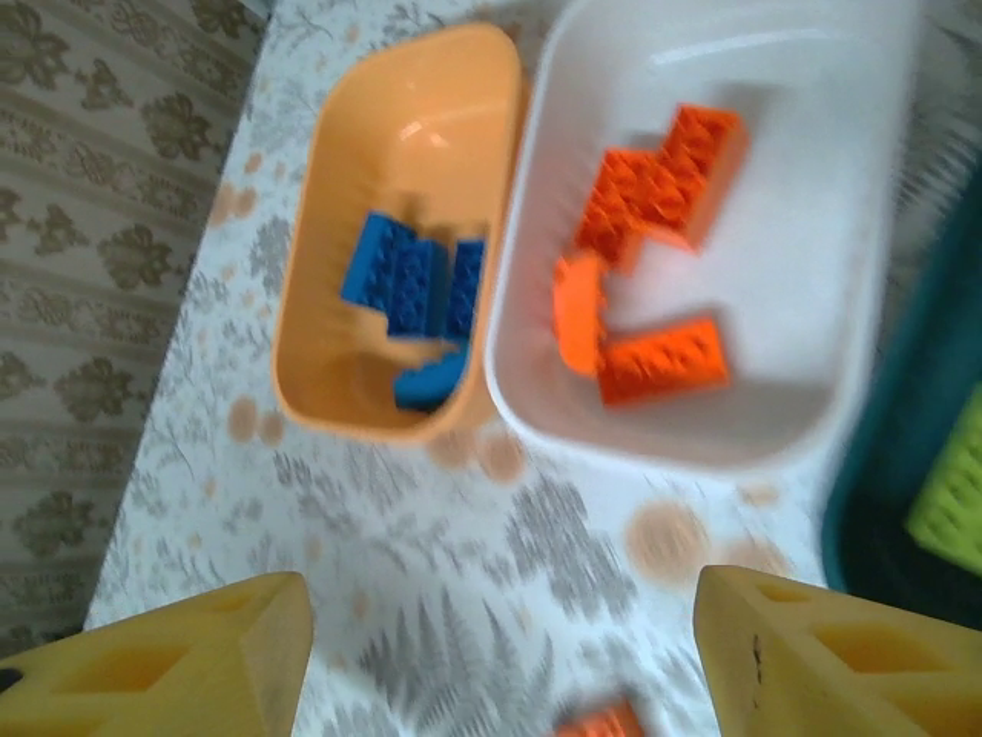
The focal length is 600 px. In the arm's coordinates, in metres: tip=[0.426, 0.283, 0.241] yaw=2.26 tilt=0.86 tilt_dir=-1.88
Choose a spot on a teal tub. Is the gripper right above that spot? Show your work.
Teal tub: pixel (906, 446)
Where the gripper would land: (757, 543)
Offset right in the image ≈ 0.064 m
Offset up in the image ≈ 0.039 m
Image right, in the arm's axes = (cos(yaw), sin(yaw)) = (cos(2.26), sin(2.26)) = (-0.636, 0.772)
Image up, in the arm's axes = (-sin(yaw), cos(yaw)) = (-0.772, -0.636)
Move = offset right × image right + offset up × image up = 0.064 × (-0.636, 0.772) + 0.039 × (-0.772, -0.636) = (-0.071, 0.025) m
Goal = tip + move = (0.426, 0.283) + (-0.071, 0.025) = (0.355, 0.308) m
Distance to move = √((-0.071)² + 0.025²) = 0.075 m
Lined up (within 0.02 m)? 0.075 ≥ 0.02, so no
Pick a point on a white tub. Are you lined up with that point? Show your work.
White tub: pixel (798, 185)
Where the gripper would land: (757, 543)
Offset right in the image ≈ 0.041 m
Offset up in the image ≈ 0.169 m
Image right, in the arm's axes = (cos(yaw), sin(yaw)) = (cos(2.26), sin(2.26)) = (-0.636, 0.772)
Image up, in the arm's axes = (-sin(yaw), cos(yaw)) = (-0.772, -0.636)
Move = offset right × image right + offset up × image up = 0.041 × (-0.636, 0.772) + 0.169 × (-0.772, -0.636) = (-0.157, -0.076) m
Goal = tip + move = (0.426, 0.283) + (-0.157, -0.076) = (0.269, 0.207) m
Distance to move = √((-0.157)² + (-0.076)²) = 0.174 m
Lined up (within 0.02 m)? 0.174 ≥ 0.02, so no
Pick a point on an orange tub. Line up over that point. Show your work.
Orange tub: pixel (307, 307)
Where the gripper would land: (757, 543)
Offset right in the image ≈ -0.256 m
Offset up in the image ≈ 0.153 m
Image right, in the arm's axes = (cos(yaw), sin(yaw)) = (cos(2.26), sin(2.26)) = (-0.636, 0.772)
Image up, in the arm's axes = (-sin(yaw), cos(yaw)) = (-0.772, -0.636)
Move = offset right × image right + offset up × image up = -0.256 × (-0.636, 0.772) + 0.153 × (-0.772, -0.636) = (0.045, -0.295) m
Goal = tip + move = (0.426, 0.283) + (0.045, -0.295) = (0.471, -0.012) m
Distance to move = √(0.045² + (-0.295)²) = 0.298 m
Already lined up (within 0.02 m)? 0.298 ≥ 0.02, so no
